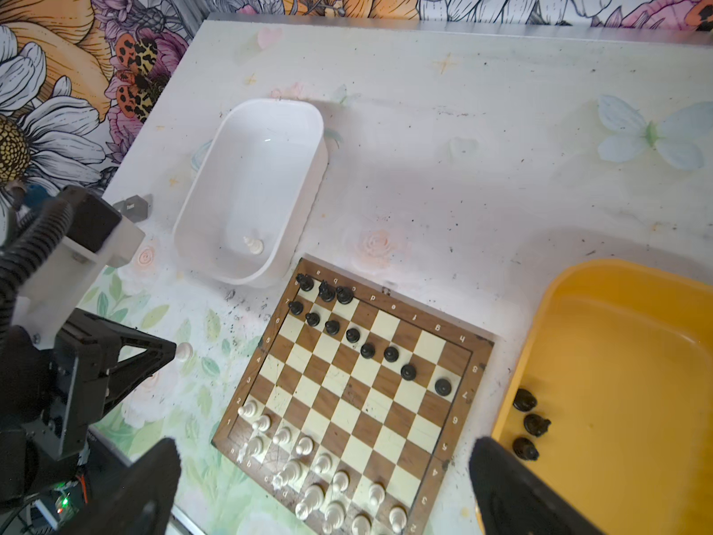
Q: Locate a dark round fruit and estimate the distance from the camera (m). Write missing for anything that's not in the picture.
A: missing
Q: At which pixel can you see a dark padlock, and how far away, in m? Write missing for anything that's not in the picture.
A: missing
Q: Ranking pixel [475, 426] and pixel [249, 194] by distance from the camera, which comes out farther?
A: Pixel [249, 194]
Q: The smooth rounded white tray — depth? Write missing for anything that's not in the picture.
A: Approximately 0.414 metres
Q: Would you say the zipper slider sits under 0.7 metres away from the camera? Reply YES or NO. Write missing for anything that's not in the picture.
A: missing
